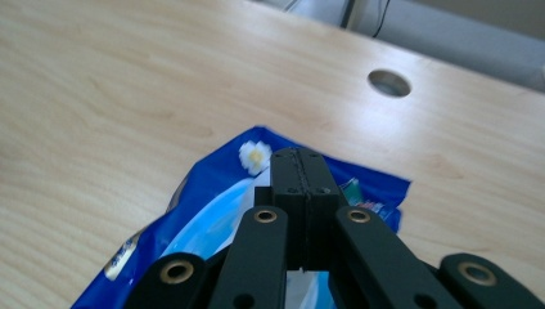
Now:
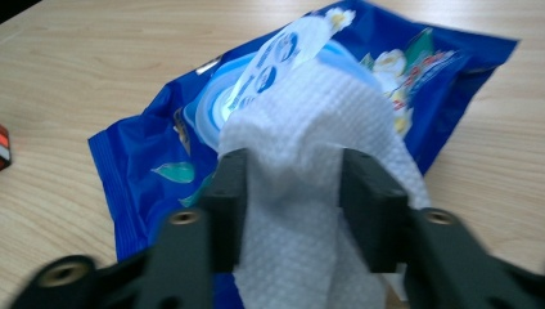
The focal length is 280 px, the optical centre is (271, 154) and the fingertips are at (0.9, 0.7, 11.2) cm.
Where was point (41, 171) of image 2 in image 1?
[19, 243]
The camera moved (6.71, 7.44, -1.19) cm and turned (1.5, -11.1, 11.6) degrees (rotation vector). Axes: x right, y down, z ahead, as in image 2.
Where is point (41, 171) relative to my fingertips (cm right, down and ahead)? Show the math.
Same point in image 1: (19, 243)
Lens distortion: small
With the camera's turn undone = (19, 243) rotated by (-1.5, 11.1, -11.6) degrees = (121, 277)
Disparity in y = 277 - 171 = 106 px
Pixels from centre = 277 - 154 = 123 px
Depth = (focal length * move down - pixels from centre * move ahead) / disparity = (280 * 7.44 - 123 * (-1.19)) / 106 = (2083.2 - (-146.37)) / 106 = 2229.57 / 106 = 21.0 cm
Right of the camera ≈ -17.4 cm
Down from the camera ≈ 1.3 cm
Offset = (right, down, depth) - fingertips = (-17.4, 1.3, 21.0) - (0.9, 0.7, 11.2) = (-18.3, 0.6, 9.8) cm
Would closing now pinch that exact spot? no
